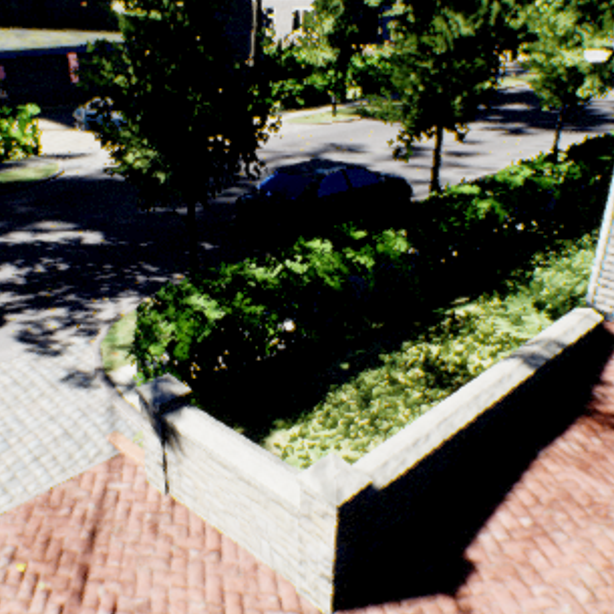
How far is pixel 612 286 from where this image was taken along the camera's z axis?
890 cm

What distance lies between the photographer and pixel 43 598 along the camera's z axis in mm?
6087

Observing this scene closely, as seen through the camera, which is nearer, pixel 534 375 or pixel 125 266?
pixel 534 375

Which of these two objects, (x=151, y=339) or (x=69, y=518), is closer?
(x=69, y=518)

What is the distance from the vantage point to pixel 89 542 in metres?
6.78

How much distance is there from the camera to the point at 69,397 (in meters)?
9.26

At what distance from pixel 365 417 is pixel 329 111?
24.2 meters

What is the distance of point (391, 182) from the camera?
634 inches

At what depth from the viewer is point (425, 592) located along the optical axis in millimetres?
5867

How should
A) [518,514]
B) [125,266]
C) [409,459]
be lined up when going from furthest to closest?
1. [125,266]
2. [518,514]
3. [409,459]

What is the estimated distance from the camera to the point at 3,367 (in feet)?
32.6

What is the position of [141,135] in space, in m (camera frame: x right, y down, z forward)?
(-2.60, -2.69, 9.68)

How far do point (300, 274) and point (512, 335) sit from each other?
3034 millimetres

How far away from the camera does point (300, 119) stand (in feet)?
92.9

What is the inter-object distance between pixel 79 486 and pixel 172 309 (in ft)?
8.01

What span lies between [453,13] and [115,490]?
41.7ft

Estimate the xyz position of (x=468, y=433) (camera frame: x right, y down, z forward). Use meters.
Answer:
(1.58, 1.25, 6.80)

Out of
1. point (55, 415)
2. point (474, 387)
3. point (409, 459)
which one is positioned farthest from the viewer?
point (55, 415)

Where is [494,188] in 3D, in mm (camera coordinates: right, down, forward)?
(3807, -2517, 13722)

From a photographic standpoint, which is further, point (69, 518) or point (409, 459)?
point (69, 518)

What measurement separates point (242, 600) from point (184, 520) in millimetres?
1343

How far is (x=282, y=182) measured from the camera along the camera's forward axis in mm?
14612

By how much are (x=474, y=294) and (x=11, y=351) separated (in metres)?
8.15
